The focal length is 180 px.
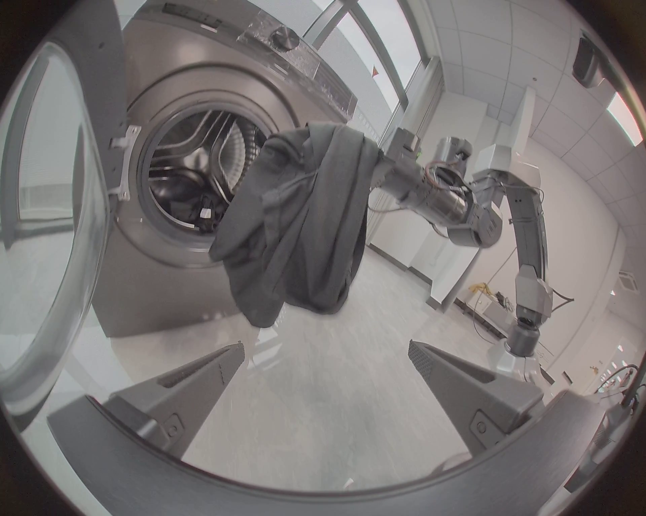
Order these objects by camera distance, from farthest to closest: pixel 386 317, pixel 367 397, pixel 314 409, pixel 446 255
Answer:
pixel 446 255 > pixel 386 317 > pixel 367 397 > pixel 314 409

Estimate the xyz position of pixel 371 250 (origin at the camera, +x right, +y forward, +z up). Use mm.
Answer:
(764, 2683, 115)

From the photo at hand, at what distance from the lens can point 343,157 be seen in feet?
0.559

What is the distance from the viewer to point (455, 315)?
5.654 ft

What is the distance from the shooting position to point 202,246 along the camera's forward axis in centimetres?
37.1

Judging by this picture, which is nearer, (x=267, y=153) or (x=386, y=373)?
(x=267, y=153)

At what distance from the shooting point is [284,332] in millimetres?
641

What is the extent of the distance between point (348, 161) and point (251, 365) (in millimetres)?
580

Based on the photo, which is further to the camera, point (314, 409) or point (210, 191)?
point (210, 191)

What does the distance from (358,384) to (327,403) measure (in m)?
0.159

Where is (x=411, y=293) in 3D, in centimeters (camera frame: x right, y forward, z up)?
(92.7, 169.2, -38.3)

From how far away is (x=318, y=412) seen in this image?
1.339 feet

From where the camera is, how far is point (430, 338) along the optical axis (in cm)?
105.1

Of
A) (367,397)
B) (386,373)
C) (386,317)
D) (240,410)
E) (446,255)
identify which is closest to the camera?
(240,410)

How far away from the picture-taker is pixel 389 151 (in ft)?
0.540

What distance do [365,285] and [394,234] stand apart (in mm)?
1429

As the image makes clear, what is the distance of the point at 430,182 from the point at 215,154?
63.6 centimetres

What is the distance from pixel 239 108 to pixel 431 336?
59.76 inches

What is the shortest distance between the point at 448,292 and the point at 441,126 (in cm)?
235.9

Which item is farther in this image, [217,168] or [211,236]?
[217,168]

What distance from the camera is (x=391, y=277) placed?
1.871 metres

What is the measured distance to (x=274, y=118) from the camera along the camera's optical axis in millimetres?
318

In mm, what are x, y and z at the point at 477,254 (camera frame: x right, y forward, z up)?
(1512, 1358, 32)
